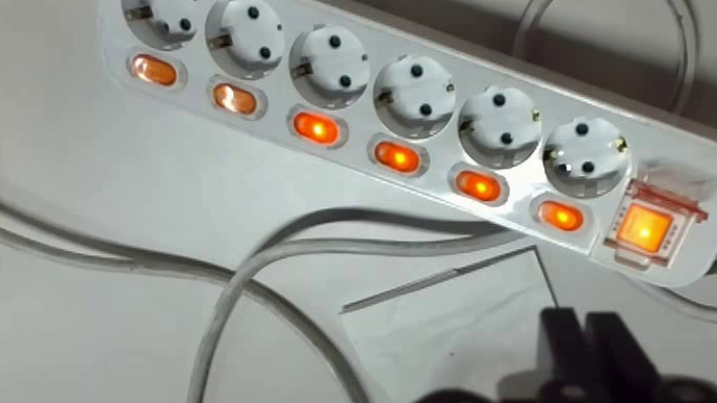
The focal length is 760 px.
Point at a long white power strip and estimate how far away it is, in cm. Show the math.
Location: (565, 161)
Edge pixels: (387, 182), (442, 34)
Apparent span = √((442 - 387)² + (182 - 34)²) = 158 px
True span ≈ 7.5 cm
Depth = focal length · true span / apparent span = 760 · 7.5 / 158 = 36.1 cm
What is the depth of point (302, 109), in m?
0.369
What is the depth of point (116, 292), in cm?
47.7
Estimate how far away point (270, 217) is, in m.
0.446
